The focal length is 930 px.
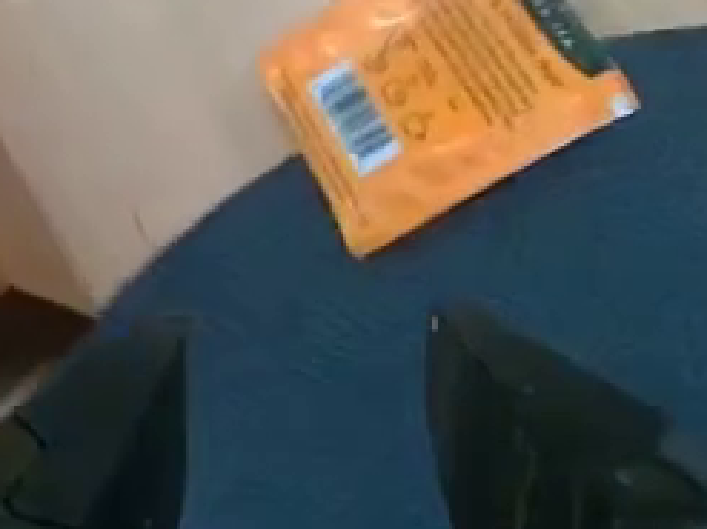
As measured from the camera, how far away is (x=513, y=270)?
0.739 feet

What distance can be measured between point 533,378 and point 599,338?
0.133m

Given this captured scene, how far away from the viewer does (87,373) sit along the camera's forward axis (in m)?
0.083

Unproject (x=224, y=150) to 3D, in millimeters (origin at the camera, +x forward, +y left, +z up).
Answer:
(253, 36, 31)

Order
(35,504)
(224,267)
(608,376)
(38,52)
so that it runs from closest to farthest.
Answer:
1. (35,504)
2. (608,376)
3. (224,267)
4. (38,52)

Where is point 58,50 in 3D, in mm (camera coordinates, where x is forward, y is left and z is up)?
(274, 91, 66)

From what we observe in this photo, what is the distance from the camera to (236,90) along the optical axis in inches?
10.10

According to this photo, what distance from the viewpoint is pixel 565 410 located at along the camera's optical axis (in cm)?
8.3

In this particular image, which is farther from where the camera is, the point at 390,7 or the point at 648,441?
the point at 390,7

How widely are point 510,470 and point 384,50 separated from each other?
0.170 metres

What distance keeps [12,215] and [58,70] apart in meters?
0.058

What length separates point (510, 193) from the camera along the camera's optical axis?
0.755ft

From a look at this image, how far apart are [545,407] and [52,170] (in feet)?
0.701

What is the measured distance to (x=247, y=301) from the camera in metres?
0.239

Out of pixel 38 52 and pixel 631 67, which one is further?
pixel 38 52

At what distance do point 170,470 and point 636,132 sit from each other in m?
0.166

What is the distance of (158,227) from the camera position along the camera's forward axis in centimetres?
25.2

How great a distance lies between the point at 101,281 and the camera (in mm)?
253

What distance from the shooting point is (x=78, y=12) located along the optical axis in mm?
276

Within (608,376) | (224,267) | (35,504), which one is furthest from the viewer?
(224,267)

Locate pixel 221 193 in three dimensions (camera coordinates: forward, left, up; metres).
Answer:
(0.250, 0.036, 0.019)

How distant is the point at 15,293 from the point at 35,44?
0.103 m
